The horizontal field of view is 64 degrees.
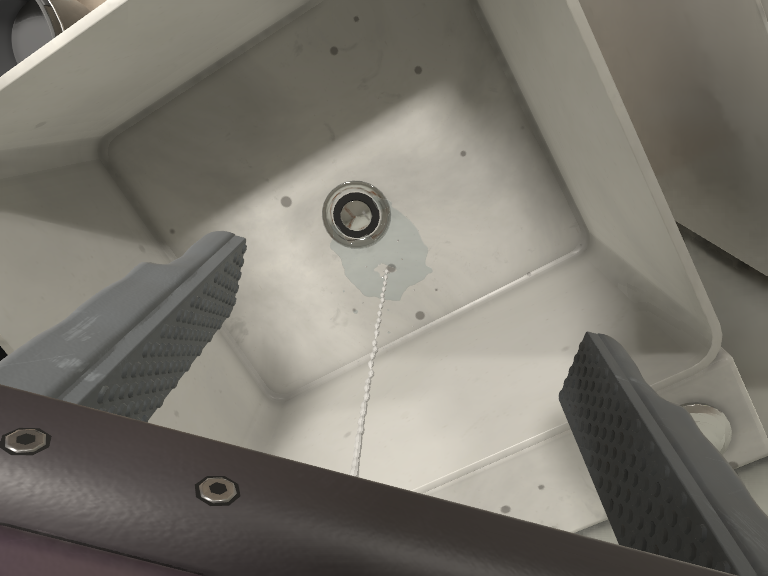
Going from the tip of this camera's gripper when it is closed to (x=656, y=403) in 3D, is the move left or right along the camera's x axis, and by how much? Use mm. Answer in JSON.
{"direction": "right", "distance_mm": 56}

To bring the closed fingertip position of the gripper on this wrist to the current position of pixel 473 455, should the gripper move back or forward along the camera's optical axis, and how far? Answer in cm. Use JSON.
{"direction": "forward", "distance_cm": 39.7}

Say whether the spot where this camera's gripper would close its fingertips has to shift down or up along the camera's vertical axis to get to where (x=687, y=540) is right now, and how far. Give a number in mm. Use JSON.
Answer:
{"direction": "down", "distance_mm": 35}

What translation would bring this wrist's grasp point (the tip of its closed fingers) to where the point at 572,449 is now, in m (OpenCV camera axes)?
(0.164, 0.136, 0.376)

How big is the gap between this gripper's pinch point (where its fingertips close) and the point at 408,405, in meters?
0.551

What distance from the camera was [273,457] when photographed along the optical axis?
74 mm

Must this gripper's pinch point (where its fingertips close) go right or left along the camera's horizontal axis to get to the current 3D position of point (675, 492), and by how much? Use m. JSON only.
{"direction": "right", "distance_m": 0.048}

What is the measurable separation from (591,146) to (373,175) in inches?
11.93

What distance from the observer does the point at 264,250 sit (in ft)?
2.757

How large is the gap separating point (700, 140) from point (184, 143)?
624 mm

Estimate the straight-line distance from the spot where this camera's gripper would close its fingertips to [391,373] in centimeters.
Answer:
63.5

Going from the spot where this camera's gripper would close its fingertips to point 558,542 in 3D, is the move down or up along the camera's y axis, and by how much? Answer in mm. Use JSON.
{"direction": "down", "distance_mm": 20}

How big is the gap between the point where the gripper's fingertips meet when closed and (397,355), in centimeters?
66.8

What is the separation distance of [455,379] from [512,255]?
0.669 ft

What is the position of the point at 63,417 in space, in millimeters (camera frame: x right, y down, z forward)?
(-36, 15, 70)

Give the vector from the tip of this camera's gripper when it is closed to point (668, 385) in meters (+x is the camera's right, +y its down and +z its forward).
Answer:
(0.238, 0.074, 0.350)

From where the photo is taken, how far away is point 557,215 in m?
0.802

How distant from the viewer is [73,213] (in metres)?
0.714

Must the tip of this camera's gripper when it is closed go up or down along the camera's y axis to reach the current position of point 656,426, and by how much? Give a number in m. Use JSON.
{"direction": "down", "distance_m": 0.021}

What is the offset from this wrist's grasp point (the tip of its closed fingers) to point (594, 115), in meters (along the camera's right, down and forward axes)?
(0.168, -0.153, 0.331)
